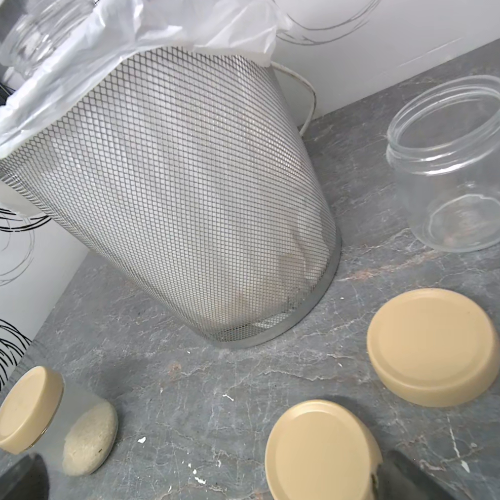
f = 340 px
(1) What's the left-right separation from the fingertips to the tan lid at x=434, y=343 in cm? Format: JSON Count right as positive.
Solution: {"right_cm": 15.7}
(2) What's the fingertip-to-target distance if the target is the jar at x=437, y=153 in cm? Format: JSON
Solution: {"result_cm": 24.2}
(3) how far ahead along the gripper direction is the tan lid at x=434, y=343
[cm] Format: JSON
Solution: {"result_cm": 13.6}
